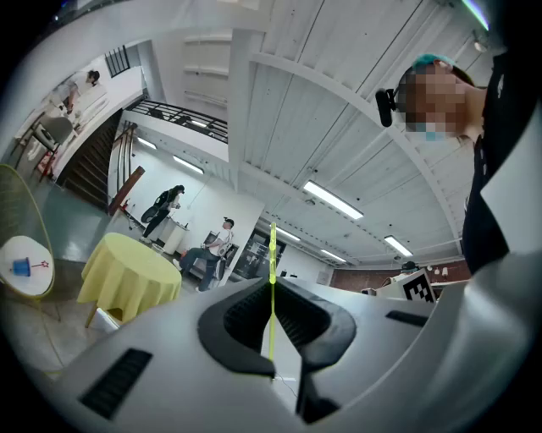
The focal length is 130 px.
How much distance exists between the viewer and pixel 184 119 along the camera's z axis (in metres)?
2.804

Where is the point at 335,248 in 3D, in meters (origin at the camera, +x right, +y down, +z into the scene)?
(2.441, 1.185, 4.397)

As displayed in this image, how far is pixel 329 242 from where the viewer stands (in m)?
4.204

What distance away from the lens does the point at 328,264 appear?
4934mm

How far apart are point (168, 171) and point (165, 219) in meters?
1.731

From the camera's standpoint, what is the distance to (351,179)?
1811mm

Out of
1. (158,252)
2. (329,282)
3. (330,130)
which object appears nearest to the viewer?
(158,252)

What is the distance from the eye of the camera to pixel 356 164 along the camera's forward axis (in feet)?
5.102

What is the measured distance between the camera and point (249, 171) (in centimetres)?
249.5

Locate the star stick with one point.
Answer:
(273, 254)

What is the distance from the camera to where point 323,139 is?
148.9cm

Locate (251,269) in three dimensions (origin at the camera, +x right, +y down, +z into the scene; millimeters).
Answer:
(-684, 1961, 4504)

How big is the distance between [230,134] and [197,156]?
1.838 metres

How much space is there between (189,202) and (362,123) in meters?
3.956

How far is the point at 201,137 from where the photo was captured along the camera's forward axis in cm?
246.6

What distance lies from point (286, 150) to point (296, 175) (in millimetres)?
535

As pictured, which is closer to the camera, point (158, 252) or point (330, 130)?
point (158, 252)

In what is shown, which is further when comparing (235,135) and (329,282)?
(329,282)
